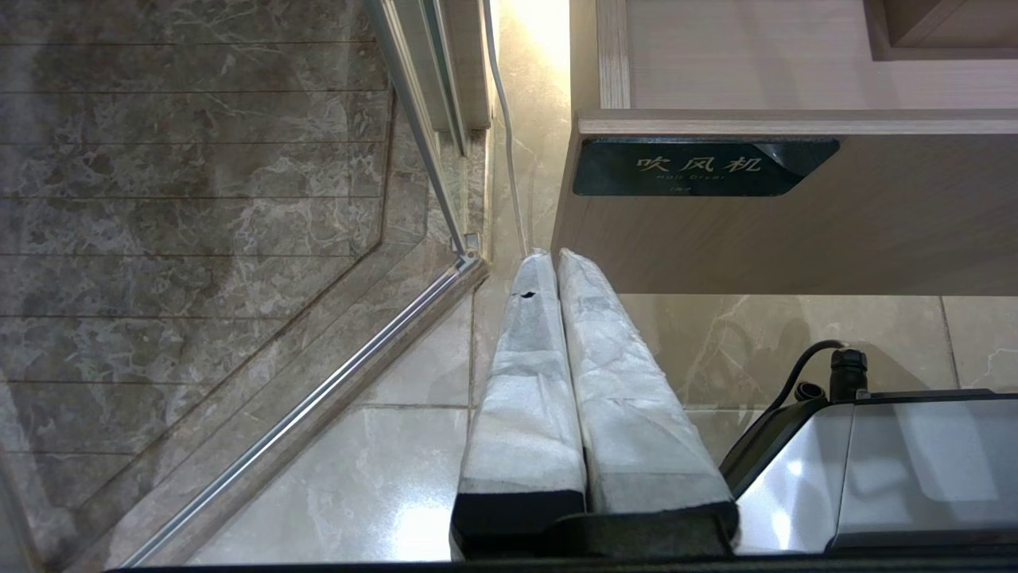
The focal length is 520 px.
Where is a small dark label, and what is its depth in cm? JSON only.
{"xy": [704, 166], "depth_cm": 20.3}
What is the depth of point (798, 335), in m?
0.581
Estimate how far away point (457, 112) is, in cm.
53.2
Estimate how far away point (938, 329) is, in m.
0.580
